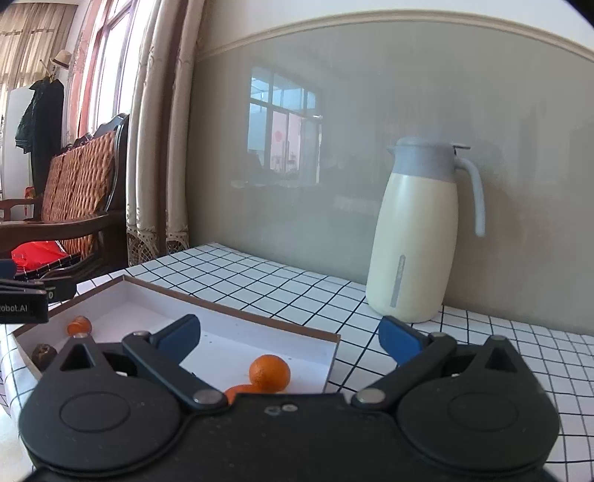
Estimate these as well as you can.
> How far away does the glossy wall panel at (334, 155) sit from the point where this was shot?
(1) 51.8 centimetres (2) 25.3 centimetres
1
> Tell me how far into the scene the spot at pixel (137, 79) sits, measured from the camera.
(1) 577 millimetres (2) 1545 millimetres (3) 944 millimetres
1
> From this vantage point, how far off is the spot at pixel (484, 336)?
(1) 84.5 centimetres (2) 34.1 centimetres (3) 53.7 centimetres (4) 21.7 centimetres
2
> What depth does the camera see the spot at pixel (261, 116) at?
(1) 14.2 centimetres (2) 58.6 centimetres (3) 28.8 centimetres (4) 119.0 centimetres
2
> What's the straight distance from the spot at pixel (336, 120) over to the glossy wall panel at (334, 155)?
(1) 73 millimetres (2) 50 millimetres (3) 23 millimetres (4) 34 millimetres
1
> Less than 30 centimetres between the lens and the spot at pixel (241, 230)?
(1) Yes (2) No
2
